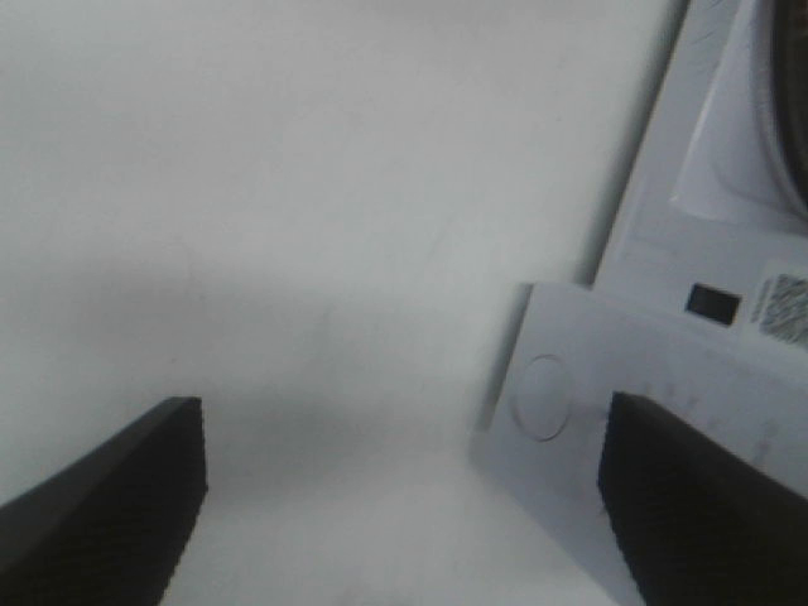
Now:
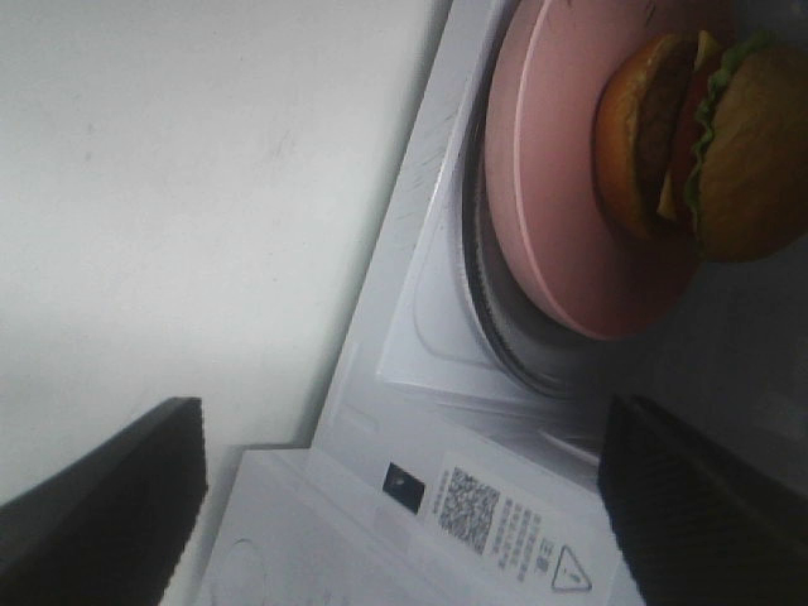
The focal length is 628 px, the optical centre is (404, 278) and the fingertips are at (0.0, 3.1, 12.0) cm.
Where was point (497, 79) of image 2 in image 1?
out of view
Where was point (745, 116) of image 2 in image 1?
out of view
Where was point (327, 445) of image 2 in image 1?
[614, 278]
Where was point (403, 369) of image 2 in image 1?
[698, 200]
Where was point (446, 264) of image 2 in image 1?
[746, 91]
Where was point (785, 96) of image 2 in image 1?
out of view
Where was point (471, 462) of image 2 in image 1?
[801, 267]
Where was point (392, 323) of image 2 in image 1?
[689, 150]
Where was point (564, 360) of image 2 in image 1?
out of view
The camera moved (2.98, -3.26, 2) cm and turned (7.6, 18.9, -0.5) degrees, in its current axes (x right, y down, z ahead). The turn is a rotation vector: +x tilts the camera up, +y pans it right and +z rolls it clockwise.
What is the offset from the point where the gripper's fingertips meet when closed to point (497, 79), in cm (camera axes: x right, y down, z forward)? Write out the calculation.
Match in image 1: out of view, so can't triangulate
Estimated depth: about 25.7 cm
Right of the camera = (x - centre x) * depth / focal length = (497 - 404) * 25.7 / 628 = 3.8 cm
Down from the camera = (y - centre y) * depth / focal length = (79 - 278) * 25.7 / 628 = -8.1 cm
Offset = (right, down, depth) - fingertips = (3.8, -8.1, 25.7) - (0.0, 3.1, 12.0) = (3.8, -11.2, 13.7) cm
Is that point where the fingertips would close? no
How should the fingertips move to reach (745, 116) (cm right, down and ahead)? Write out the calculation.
Match in image 1: out of view, so can't triangulate
Estimated depth: about 27.5 cm
Right of the camera: about 14.7 cm
Down from the camera: about -7.0 cm
Offset = (right, down, depth) - fingertips = (14.7, -7.0, 27.5) - (0.0, 3.1, 12.0) = (14.7, -10.1, 15.5) cm
Is that point where the fingertips would close? no
